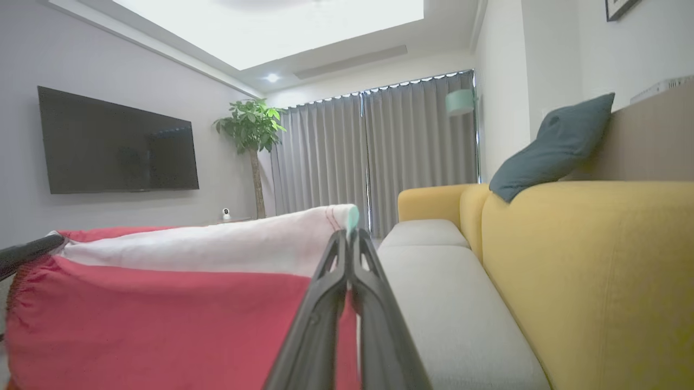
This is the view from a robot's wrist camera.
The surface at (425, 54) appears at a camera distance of 341.8 centimeters.
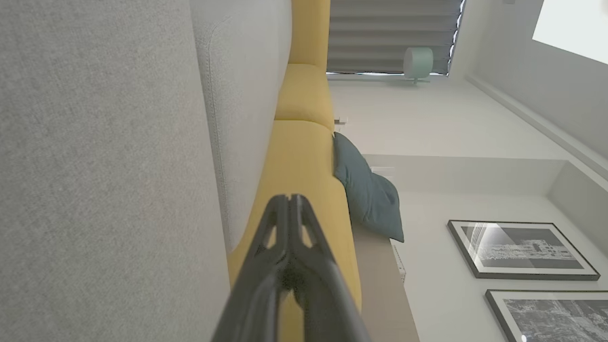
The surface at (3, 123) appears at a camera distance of 12.8 centimeters.
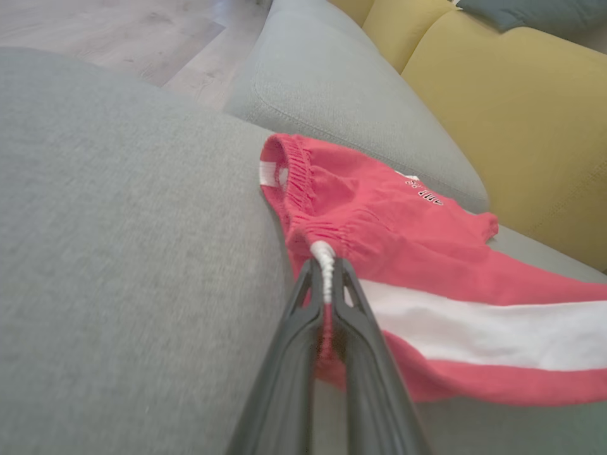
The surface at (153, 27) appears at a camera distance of 149.1 centimeters.
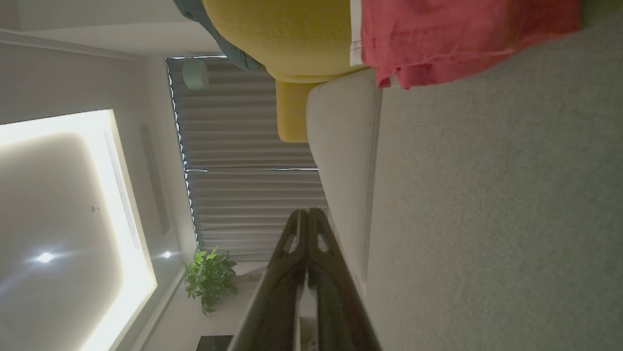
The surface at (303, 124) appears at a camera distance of 290.3 centimeters.
